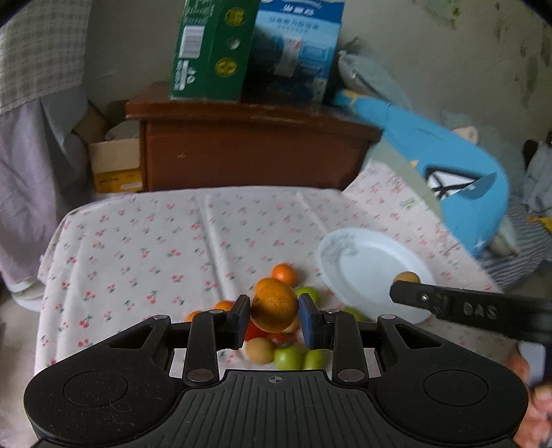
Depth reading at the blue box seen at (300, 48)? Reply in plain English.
Looks like 52.6cm.
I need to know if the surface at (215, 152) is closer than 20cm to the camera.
no
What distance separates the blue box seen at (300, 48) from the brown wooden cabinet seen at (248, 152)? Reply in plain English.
Roughly 35.2cm.
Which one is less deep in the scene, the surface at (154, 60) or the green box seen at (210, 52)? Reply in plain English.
That's the green box seen at (210, 52).
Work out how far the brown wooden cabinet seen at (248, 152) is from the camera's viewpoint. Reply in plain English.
Approximately 45.4cm.
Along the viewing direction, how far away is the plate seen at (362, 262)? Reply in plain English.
Somewhere near 39.3cm.
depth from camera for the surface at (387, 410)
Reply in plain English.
Depth: 4.5cm.
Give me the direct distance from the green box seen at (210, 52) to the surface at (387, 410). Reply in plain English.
Around 43.4cm.
